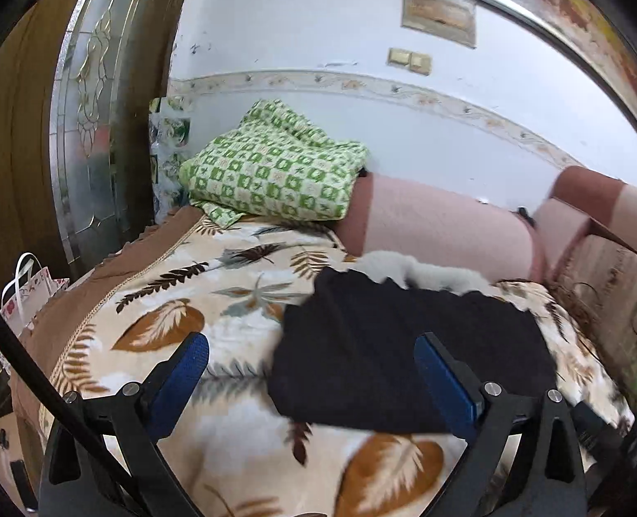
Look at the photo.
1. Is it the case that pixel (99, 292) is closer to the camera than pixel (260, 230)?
yes
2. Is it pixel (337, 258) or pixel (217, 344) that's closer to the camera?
pixel (217, 344)
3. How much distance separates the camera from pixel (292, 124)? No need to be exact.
~0.82 m
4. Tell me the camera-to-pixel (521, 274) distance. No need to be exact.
~0.67 m
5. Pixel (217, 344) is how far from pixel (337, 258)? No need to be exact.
~0.41 m
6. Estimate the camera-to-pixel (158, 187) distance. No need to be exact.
~0.84 m
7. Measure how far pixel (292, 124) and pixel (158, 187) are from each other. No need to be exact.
~0.58 m
